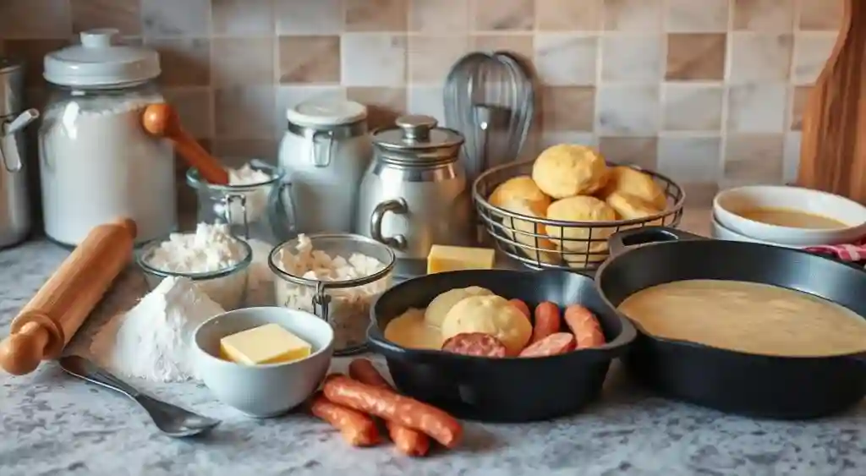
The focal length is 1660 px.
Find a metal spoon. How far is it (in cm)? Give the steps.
Location: (150, 404)
Edge pixels: (62, 358), (204, 432)
Size in the image = sqrt((204 - 62)**2 + (432 - 358)**2) = 160 px
True size ~ 13.0 cm
Depth = focal length * true size / size in the image = 1660 * 13.0 / 160 = 134.9 cm
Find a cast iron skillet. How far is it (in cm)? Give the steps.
Location: (500, 374)
Edge pixels: (369, 345), (619, 353)
Size in the image = sqrt((619 - 369)**2 + (353 - 345)**2) = 250 px
True size ~ 20.0 cm
Depth = focal length * true size / size in the image = 1660 * 20.0 / 250 = 132.8 cm
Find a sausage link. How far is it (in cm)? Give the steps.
Location: (395, 407)
Edge pixels: (326, 381), (463, 434)
Size in the image = sqrt((463 - 326)**2 + (434 - 381)**2) = 147 px
True size ~ 11.5 cm
Depth = focal length * true size / size in the image = 1660 * 11.5 / 147 = 129.9 cm
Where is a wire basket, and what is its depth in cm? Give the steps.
Location: (561, 232)
Edge pixels: (480, 222), (676, 226)
Size in the image = sqrt((676 - 480)**2 + (226 - 222)**2) = 196 px
True size ~ 18.8 cm
Depth = focal length * true size / size in the image = 1660 * 18.8 / 196 = 159.2 cm
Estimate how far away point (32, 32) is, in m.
1.742
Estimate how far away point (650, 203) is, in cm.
163.0
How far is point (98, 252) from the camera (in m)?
1.544
